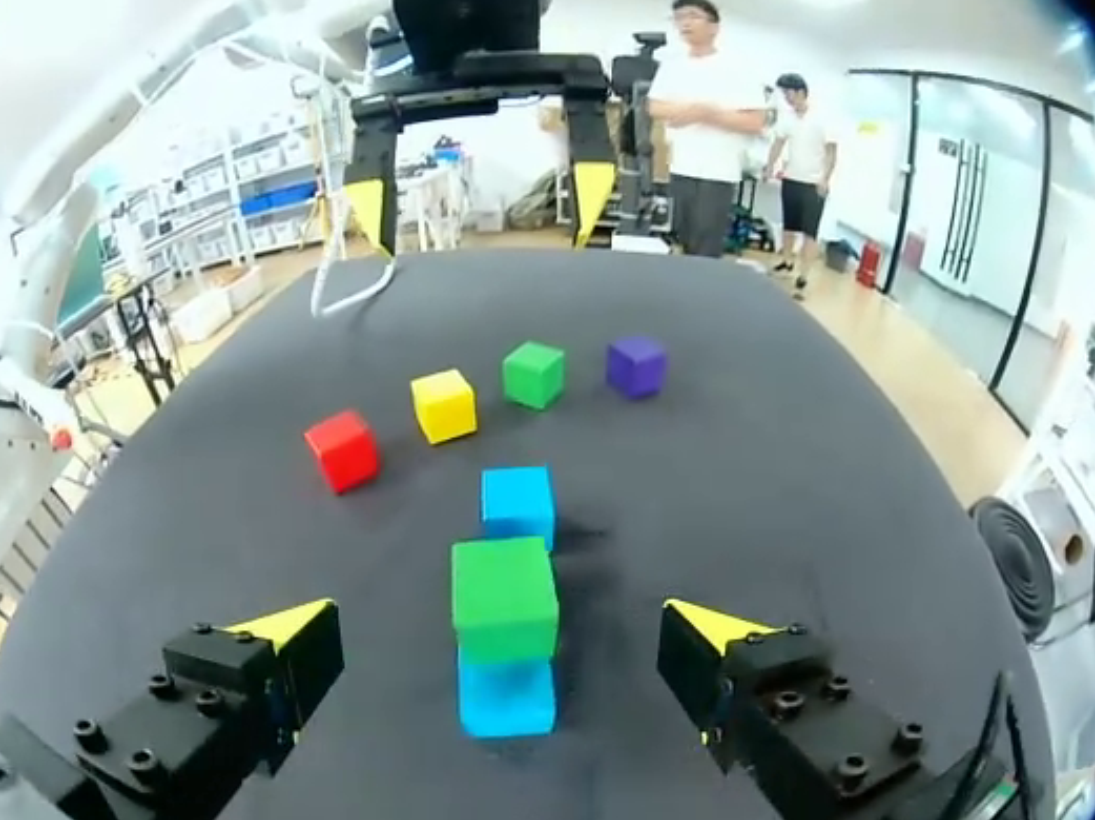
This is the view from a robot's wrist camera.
[request] If this photo were rotated 90 degrees clockwise, would the purple cube at (635, 362) be below or above the yellow cube at (444, 394)?
[reply] Below
[request] To back away from the red cube at (345, 446), should the gripper move toward the right or left side of the image?
[reply] Right
[request] If the robot grabbed the purple cube at (635, 362) when it meant to grab the yellow cube at (444, 394), did it err to the right or left?
[reply] Right
[request] With pixel x growing to the right, is the x of the blue cube at (513, 497) minus the x of the red cube at (345, 446) positive or negative?
[reply] Positive
